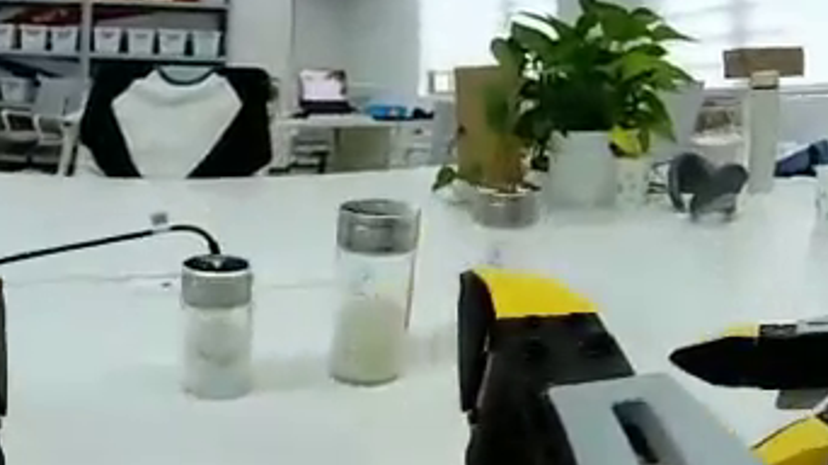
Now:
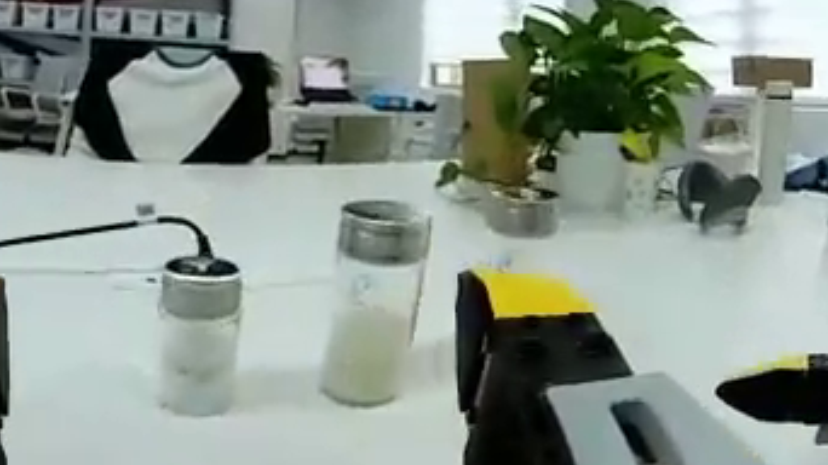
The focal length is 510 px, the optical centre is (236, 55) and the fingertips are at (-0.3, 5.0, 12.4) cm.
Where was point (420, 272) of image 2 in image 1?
[412, 260]
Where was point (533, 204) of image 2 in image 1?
[519, 197]
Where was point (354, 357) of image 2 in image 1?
[358, 343]
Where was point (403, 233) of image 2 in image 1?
[394, 225]
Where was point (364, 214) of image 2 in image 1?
[361, 211]
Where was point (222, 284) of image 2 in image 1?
[235, 278]
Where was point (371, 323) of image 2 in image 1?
[371, 311]
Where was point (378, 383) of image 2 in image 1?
[381, 364]
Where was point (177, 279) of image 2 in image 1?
[196, 275]
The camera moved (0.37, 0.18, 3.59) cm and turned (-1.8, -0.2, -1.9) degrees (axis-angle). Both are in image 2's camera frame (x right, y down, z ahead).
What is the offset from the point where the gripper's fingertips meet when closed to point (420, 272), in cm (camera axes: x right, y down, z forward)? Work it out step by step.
Match in image 1: (412, 260)
Lens distortion: large, but it mostly cancels out here
Without the rotation = (412, 260) rotated by (1.8, 0.2, 1.9) degrees = (405, 248)
Shift in y = 248 − 272 = -24 px
Pixels from centre = 248 − 55 = 193 px
Depth = (focal length × move down − pixels from centre × move ahead) / shift = (510 × 0.18 − 193 × 3.59) / (-24) = (91.8 − 692.87) / (-24) = -601.07 / (-24) = 25.0 cm
Right of the camera ≈ 10.1 cm
Down from the camera ≈ 12.0 cm
Offset = (right, down, depth) − fingertips = (10.1, 12.0, 25.0) − (-0.3, 5.0, 12.4) = (10.4, 7.0, 12.6) cm
Between the fingers? no
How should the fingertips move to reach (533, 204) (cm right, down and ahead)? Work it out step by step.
Match in image 1: (519, 197)
Lens distortion: too large to triangulate
Estimated depth ≈ 28.3 cm
Right of the camera ≈ 19.5 cm
Down from the camera ≈ 9.8 cm
Offset = (right, down, depth) − fingertips = (19.5, 9.8, 28.3) − (-0.3, 5.0, 12.4) = (19.8, 4.8, 15.9) cm
Between the fingers? no
